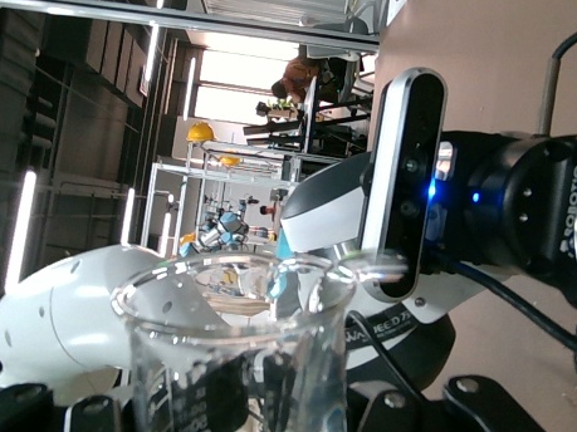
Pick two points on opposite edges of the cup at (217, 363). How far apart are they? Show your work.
Real size: about 4.4 cm
Endpoints: (133, 363), (345, 363)
Apparent size = 345 - 133 = 212 px
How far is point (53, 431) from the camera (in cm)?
10.2
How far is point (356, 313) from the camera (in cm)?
25.8
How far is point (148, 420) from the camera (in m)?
0.095
